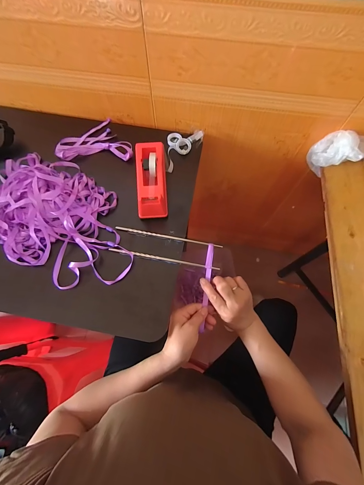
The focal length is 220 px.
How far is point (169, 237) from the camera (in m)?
0.462
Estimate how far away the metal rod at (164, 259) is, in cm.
44.2
